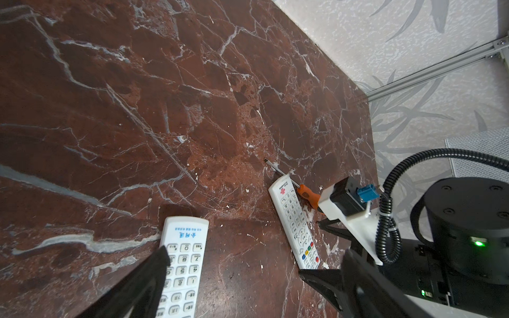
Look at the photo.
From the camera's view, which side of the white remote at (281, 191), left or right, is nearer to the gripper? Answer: left
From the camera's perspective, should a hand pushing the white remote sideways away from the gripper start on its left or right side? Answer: left
